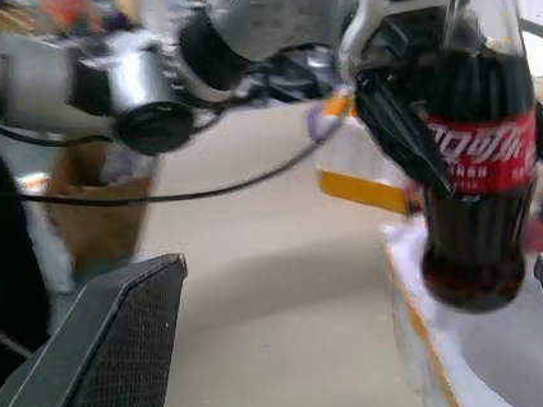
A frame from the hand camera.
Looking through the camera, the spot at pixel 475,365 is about 274 mm away.
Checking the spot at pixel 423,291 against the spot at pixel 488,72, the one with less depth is the spot at pixel 488,72.
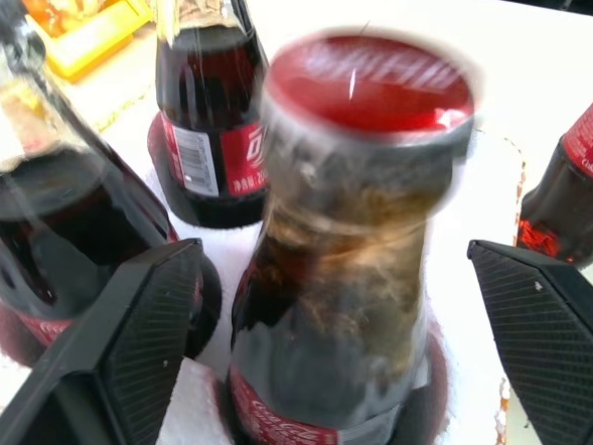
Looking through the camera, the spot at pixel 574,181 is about 204 mm away.
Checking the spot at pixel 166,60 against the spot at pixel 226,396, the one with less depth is the spot at pixel 226,396.
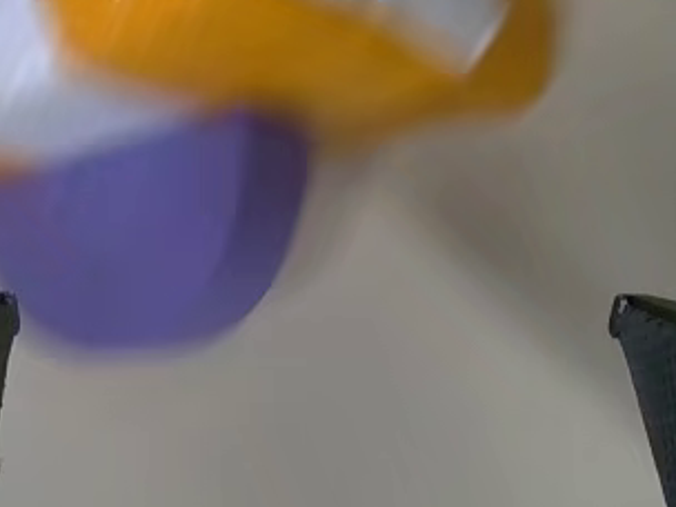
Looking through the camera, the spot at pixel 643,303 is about 103 mm away.
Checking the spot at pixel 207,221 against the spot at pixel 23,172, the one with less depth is the spot at pixel 207,221.
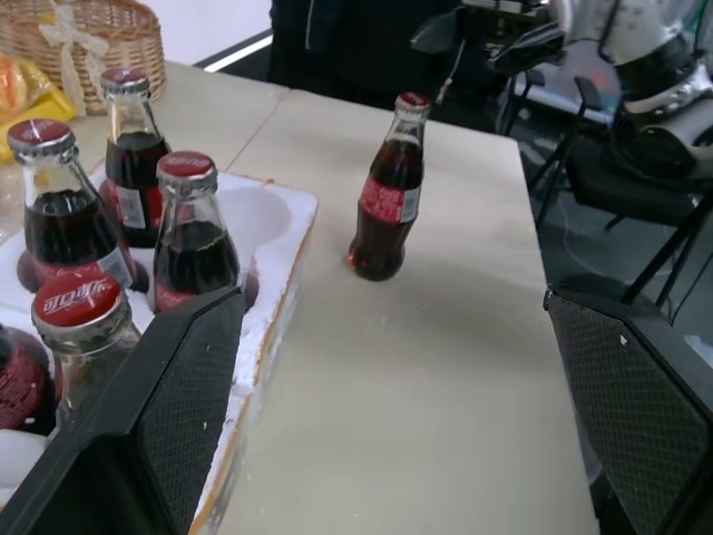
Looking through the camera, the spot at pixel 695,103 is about 364 mm away.
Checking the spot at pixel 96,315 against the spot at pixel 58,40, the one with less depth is the spot at pixel 96,315.
